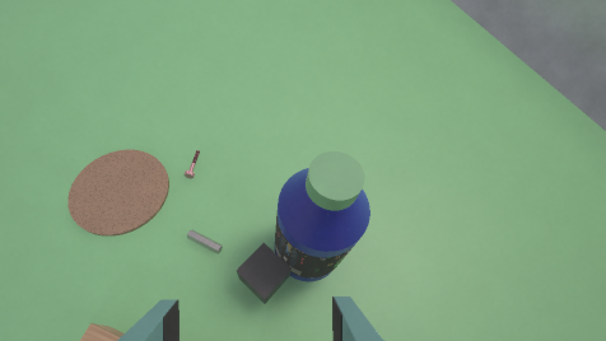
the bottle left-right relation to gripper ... right
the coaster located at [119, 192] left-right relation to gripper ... left
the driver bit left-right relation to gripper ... left
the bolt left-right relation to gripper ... left
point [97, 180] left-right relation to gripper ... left
